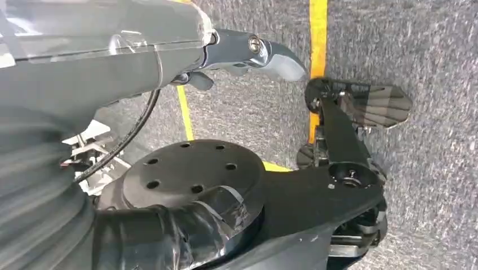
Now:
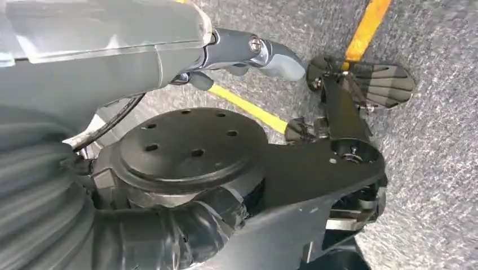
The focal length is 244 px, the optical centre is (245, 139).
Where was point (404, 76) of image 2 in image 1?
[400, 96]
